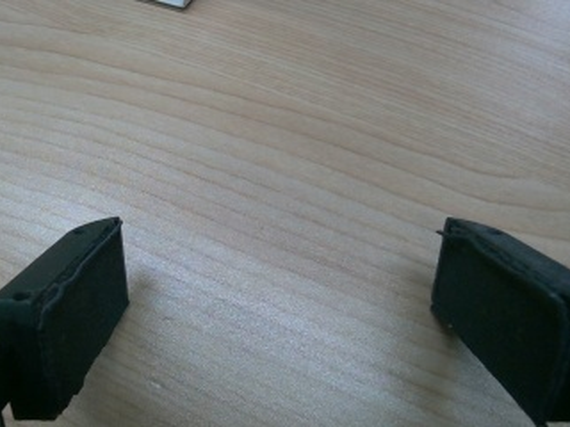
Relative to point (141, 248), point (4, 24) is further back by 3.3 centimetres.
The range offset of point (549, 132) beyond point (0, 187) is 2.7 centimetres.
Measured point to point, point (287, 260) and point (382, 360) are 3.7 centimetres apart.
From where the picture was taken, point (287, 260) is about 11.5 centimetres away.
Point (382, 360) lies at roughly 10.5 centimetres from the camera.
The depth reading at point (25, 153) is 12.1 centimetres.
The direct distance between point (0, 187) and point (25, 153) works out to 1.4 centimetres.
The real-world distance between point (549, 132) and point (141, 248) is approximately 14.2 centimetres.
